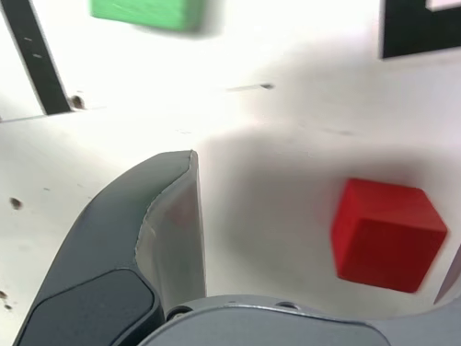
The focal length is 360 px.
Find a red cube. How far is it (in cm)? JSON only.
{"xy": [390, 231], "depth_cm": 16.6}
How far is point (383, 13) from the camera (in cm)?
15.8
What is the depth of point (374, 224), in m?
0.17
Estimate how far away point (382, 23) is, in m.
0.16
